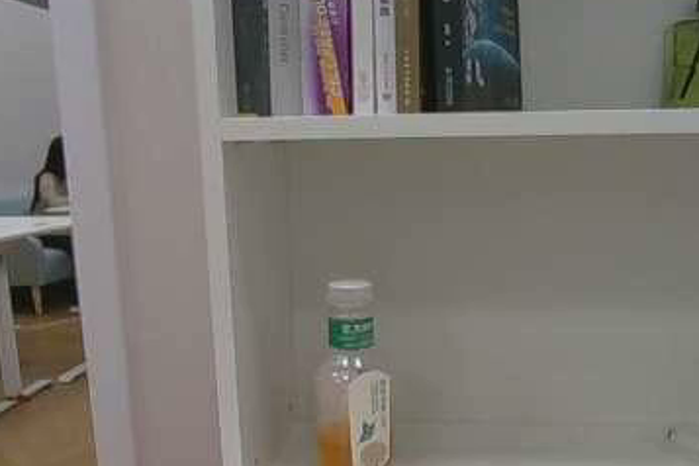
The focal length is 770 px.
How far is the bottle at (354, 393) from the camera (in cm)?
69.7
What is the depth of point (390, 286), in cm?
87.3
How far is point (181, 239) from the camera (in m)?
0.903
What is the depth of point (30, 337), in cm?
440.4
